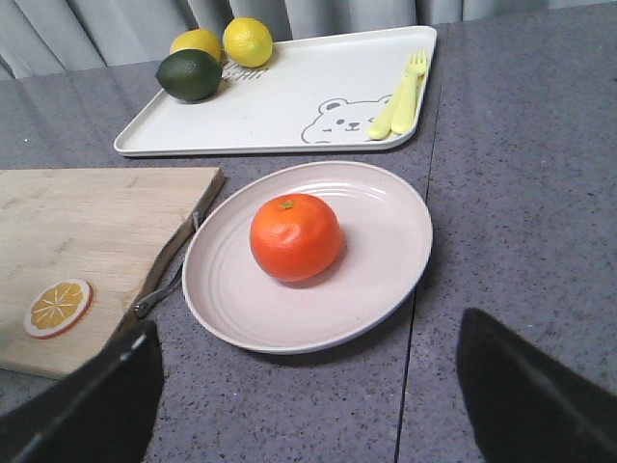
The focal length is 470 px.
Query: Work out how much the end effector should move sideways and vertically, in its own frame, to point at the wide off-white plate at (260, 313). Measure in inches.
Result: Left by 1.4 in and down by 4.7 in.
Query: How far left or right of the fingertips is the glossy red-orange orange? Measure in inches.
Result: Left by 0.3 in.
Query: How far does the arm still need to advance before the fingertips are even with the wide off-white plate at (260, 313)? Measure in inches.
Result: 8.3 in.
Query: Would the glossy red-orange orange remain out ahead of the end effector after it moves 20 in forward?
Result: No.
